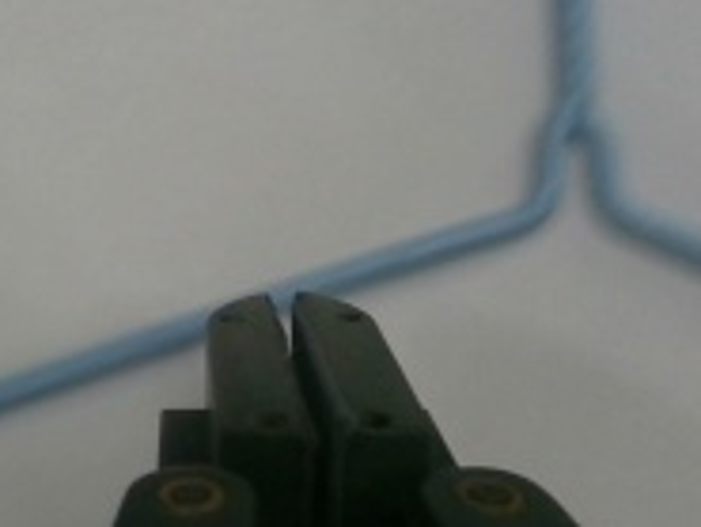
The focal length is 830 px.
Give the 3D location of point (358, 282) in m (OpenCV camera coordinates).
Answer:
(0.001, 0.003, 0.145)

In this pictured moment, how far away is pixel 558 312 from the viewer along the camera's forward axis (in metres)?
0.143

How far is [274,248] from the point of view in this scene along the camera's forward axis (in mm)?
146

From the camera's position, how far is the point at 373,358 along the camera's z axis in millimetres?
91

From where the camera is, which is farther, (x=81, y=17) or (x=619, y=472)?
(x=81, y=17)

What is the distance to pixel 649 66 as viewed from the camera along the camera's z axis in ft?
0.513

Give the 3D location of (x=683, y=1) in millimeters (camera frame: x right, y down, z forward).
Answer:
(57, -45, 160)

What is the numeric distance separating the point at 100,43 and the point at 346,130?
5.1 centimetres

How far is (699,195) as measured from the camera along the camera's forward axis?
0.491 ft

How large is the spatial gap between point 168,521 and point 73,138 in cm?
10.4

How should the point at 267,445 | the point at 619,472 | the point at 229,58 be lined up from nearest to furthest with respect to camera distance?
the point at 267,445
the point at 619,472
the point at 229,58

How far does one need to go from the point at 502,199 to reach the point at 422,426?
7.7cm

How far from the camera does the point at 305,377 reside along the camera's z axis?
9.5 centimetres

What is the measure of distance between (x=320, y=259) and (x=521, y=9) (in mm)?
59

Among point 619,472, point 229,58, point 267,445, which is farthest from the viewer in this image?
point 229,58

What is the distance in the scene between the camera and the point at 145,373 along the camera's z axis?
0.139 m

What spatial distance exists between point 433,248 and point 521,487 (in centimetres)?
7.4

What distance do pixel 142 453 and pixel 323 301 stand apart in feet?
0.159

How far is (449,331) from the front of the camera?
0.142 metres

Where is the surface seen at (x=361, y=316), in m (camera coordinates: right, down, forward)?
(0.001, 0.007, 0.104)

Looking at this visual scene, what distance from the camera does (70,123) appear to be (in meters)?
0.152

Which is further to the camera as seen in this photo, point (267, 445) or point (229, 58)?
point (229, 58)

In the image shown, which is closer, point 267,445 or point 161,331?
point 267,445
